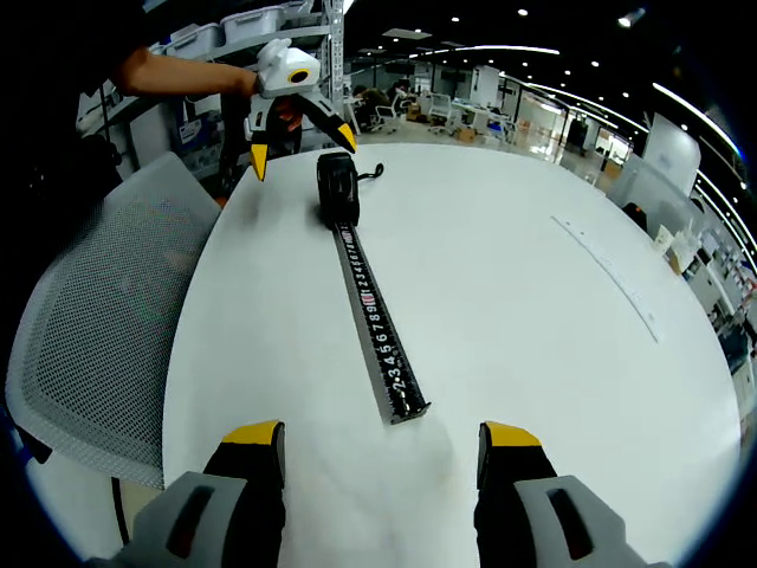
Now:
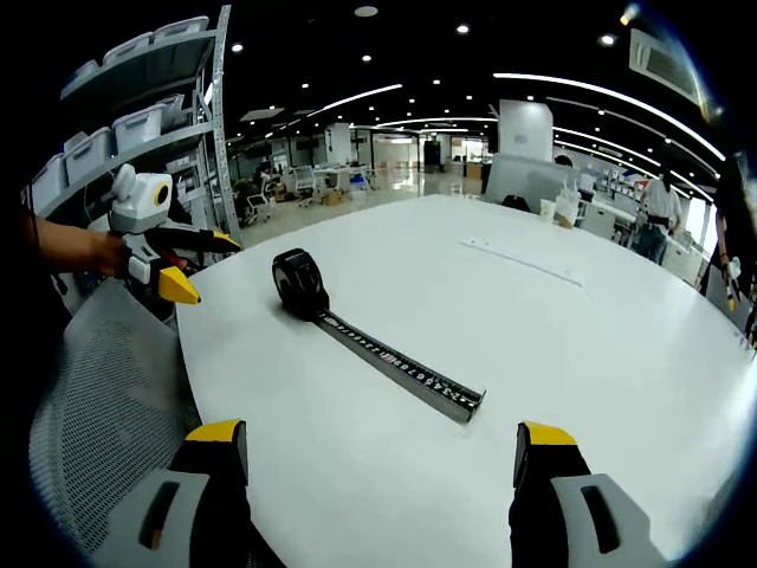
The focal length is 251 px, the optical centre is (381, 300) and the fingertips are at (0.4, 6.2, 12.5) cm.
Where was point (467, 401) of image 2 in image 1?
[406, 400]
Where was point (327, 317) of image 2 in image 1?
[346, 231]
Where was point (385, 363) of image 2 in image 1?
[359, 303]
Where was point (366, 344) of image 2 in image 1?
[358, 274]
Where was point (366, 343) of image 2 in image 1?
[359, 272]
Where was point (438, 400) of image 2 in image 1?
[377, 379]
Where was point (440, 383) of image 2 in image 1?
[395, 359]
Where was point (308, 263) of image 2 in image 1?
[344, 169]
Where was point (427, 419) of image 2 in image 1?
[361, 396]
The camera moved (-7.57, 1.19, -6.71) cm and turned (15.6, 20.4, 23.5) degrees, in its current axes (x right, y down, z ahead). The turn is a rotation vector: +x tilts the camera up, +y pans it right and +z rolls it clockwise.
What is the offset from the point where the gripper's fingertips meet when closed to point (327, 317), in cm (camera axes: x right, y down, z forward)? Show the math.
In image 1: (346, 231)
Lens distortion: small
Without the rotation = (346, 231) rotated by (-15.6, -20.4, -23.5) degrees = (236, 337)
Parallax in x = 236 - 327 = -91 px
Pixels from centre = 236 - 381 = -145 px
Depth = (focal length × move right - pixels from centre × move ahead) / parallax = (251 × (-7.57) - (-145) × (-6.71)) / (-91) = (-1900.07 - 972.95) / (-91) = -2873.02 / (-91) = 31.6 cm
Right of the camera ≈ -7.0 cm
Down from the camera ≈ 2.2 cm
Offset = (right, down, depth) - fingertips = (-7.0, 2.2, 31.6) - (0.4, 6.2, 12.5) = (-7.4, -4.0, 19.1) cm
Is that point where the fingertips would close? no
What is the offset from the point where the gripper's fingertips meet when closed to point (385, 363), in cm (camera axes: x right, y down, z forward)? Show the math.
In image 1: (359, 303)
Lens distortion: small
Without the rotation = (359, 303) rotated by (-15.6, -20.4, -23.5) degrees = (279, 406)
Parallax in x = 279 - 385 = -106 px
Pixels from centre = 279 - 381 = -102 px
Depth = (focal length × move right - pixels from centre × move ahead) / parallax = (251 × (-7.57) - (-102) × (-6.71)) / (-106) = (-1900.07 - 684.42) / (-106) = -2584.49 / (-106) = 24.4 cm
Right of the camera ≈ 0.3 cm
Down from the camera ≈ 6.3 cm
Offset = (right, down, depth) - fingertips = (0.3, 6.3, 24.4) - (0.4, 6.2, 12.5) = (-0.1, 0.1, 11.9) cm
Is that point where the fingertips would close? no
